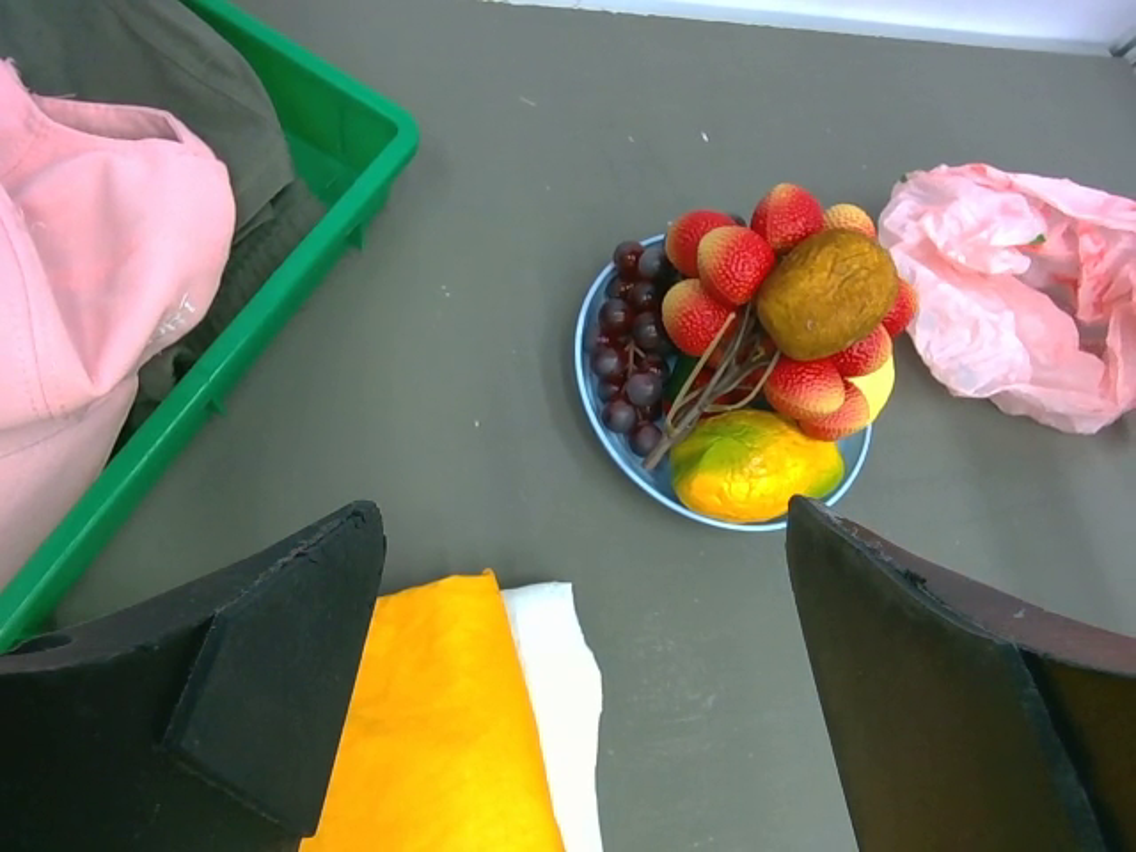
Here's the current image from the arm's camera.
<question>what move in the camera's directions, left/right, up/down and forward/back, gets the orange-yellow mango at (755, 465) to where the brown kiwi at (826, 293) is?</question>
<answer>Right: 0.8 inches, up: 3.2 inches, back: 1.8 inches</answer>
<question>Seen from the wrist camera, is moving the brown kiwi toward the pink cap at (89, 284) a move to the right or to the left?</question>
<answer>Left</answer>
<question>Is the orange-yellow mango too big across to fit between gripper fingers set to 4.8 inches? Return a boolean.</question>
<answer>False</answer>
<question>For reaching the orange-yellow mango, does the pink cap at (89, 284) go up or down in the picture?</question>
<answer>Down</answer>
